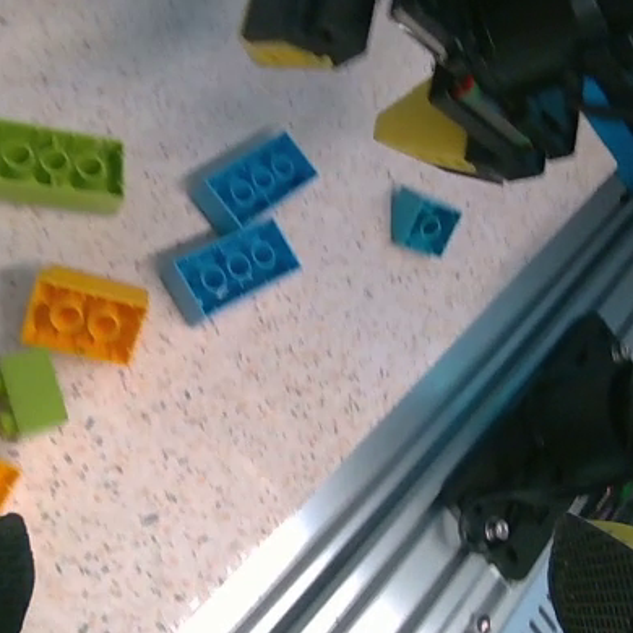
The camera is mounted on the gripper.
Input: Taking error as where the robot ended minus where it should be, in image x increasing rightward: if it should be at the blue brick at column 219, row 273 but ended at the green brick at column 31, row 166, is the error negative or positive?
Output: Negative.
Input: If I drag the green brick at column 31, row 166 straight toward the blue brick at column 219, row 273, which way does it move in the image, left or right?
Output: Right.
